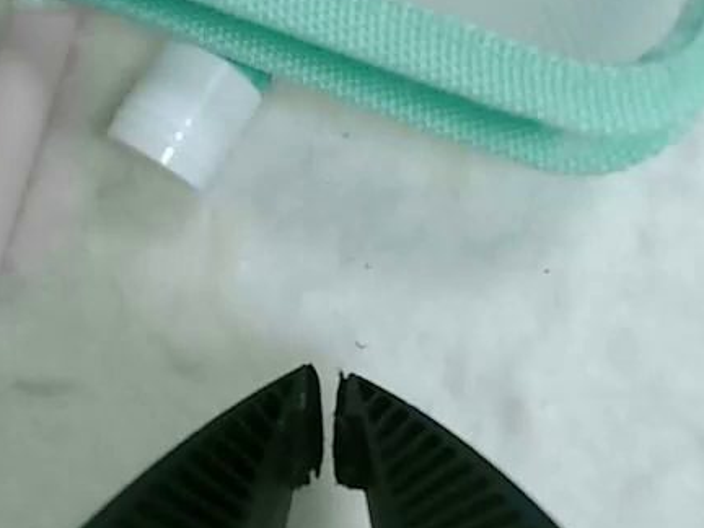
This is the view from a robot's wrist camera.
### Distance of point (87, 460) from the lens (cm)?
About 14.7 cm.

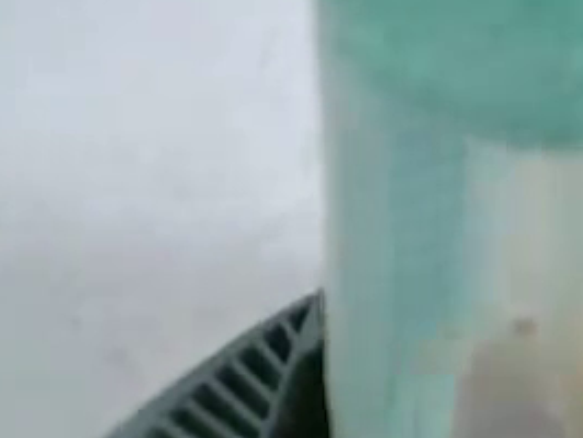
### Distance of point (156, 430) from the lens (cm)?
About 10.6 cm.

